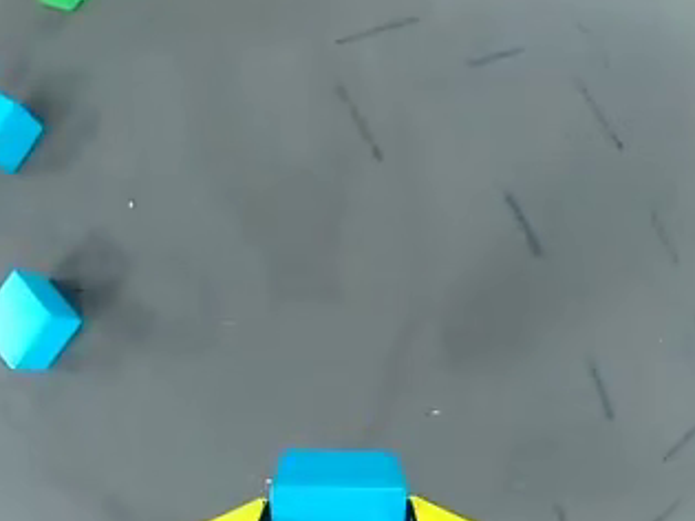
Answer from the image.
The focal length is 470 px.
**Question:** Guess how far the point at (422, 153) is from the lens.
1: 8.1 in
2: 15.6 in
3: 4.2 in
4: 2.2 in
**Answer:** 1

**Question:** How far does the point at (199, 184) sit from the point at (36, 179)?
1: 3.5 in
2: 5.5 in
**Answer:** 1

**Question:** What's the range from the camera to the point at (404, 356)?
1: 7.4 in
2: 16.2 in
**Answer:** 1

**Question:** What's farther from the viewpoint: the point at (579, 16) or the point at (199, 184)?
1: the point at (199, 184)
2: the point at (579, 16)
**Answer:** 2

